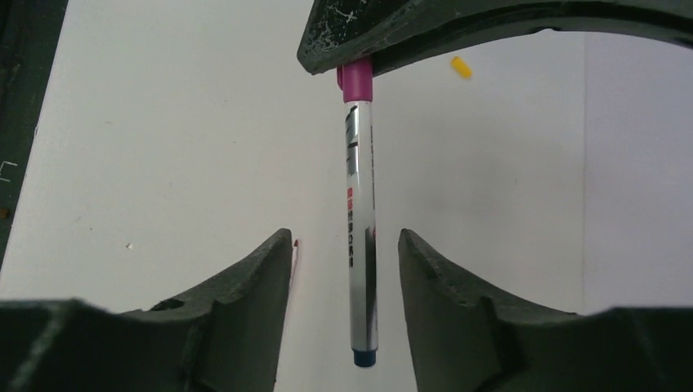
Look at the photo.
**Question:** Is the magenta cap at (355, 81) more in the foreground than the yellow cap at (462, 67)? (Y/N)
**Answer:** Y.

**Question:** Tell me how far it is between the yellow cap at (462, 67) and point (458, 27). (in inches) Roughly is fine. Leave out the unit.
**Answer:** 16

**Question:** Please determine whether the pen barrel at (360, 228) is closer to the camera than point (315, 201). (Y/N)
**Answer:** Y.

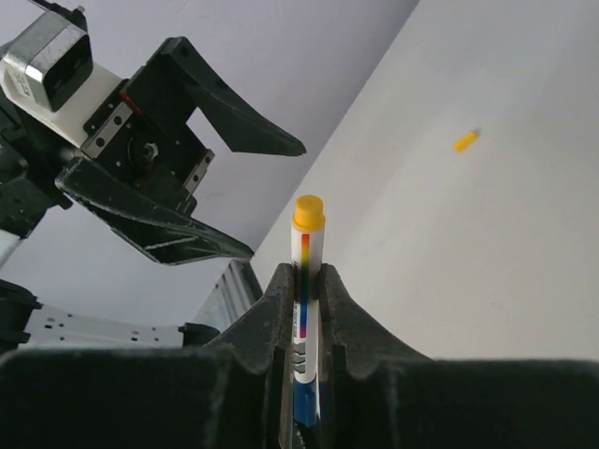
**Question:** Is the loose yellow cap at (466, 140) more in the foreground than point (168, 164)? (Y/N)
**Answer:** N.

**Question:** Tell me how far it is between the loose yellow cap at (466, 140) and point (430, 75). (in inches) Roughly is fine. Leave out the unit.
**Answer:** 7

**Question:** Please determine whether point (254, 231) is closer to the camera than point (167, 126). (Y/N)
**Answer:** N.

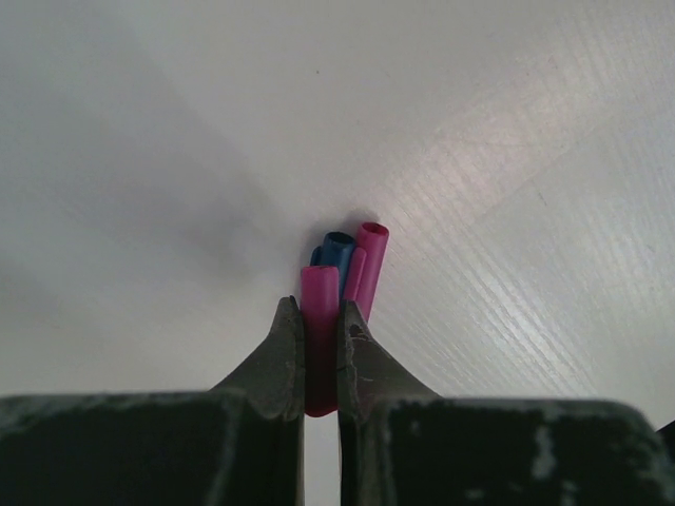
**Question:** Is the blue cap at (336, 249) more in the foreground than the white table at (566, 264)? (Y/N)
**Answer:** Y.

**Question:** Tell me how far it is between the white table at (566, 264) and the blue cap at (336, 249). (in inches) Roughly is fine. Leave out the unit.
**Answer:** 4

**Question:** Please determine whether the pink cap at (369, 253) is closer to the camera than the magenta cap at (320, 287). (Y/N)
**Answer:** N.

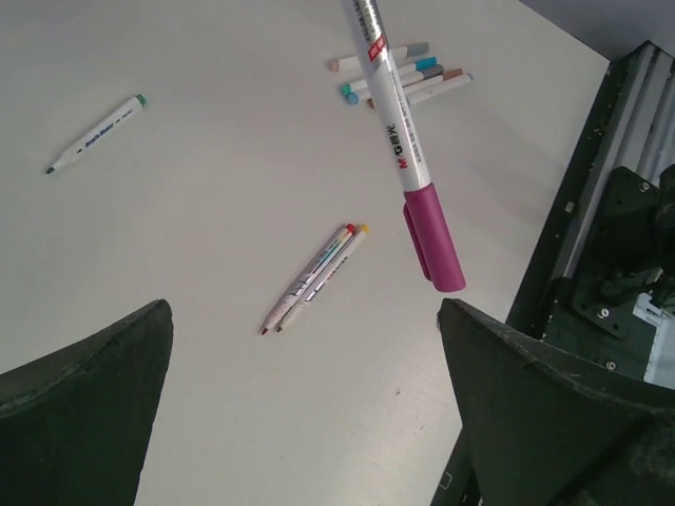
**Question:** Is point (420, 303) more in the foreground than point (131, 375)? (Y/N)
**Answer:** N.

**Question:** Tell me how far it is between point (363, 487) and point (131, 375). (in inches) Roughly is fine. Leave out the unit.
**Answer:** 13

**Question:** Please determine whether point (363, 487) is closer to the camera than point (617, 339). (Y/N)
**Answer:** Y.

